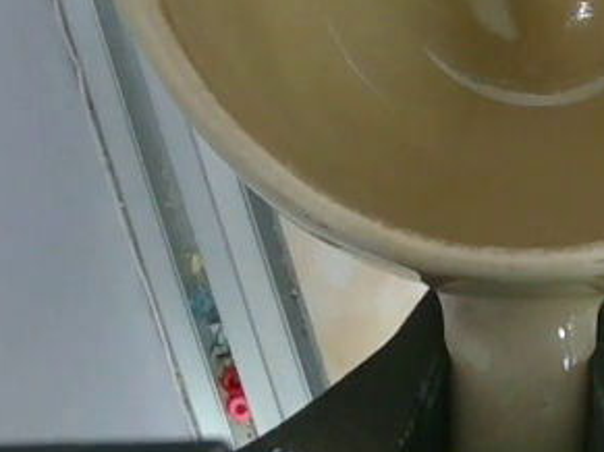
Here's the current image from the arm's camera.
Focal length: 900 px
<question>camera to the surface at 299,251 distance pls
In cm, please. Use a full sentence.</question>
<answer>The estimated depth of the surface at 299,251 from the camera is 23.7 cm.</answer>
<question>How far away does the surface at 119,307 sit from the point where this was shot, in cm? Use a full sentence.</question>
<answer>Measured from the camera, the surface at 119,307 is 27.5 cm away.</answer>
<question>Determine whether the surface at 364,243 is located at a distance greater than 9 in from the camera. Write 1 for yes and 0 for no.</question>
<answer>0</answer>
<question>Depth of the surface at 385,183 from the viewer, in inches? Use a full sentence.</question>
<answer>Along the camera's viewing axis, the surface at 385,183 is 4.5 in out.</answer>
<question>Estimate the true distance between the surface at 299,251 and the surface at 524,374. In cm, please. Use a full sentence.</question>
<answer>The 3D distance between the surface at 299,251 and the surface at 524,374 comes to 13.7 cm.</answer>
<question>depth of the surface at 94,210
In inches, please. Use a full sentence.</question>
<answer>From where the picture was taken, the surface at 94,210 is about 10.9 in away.</answer>
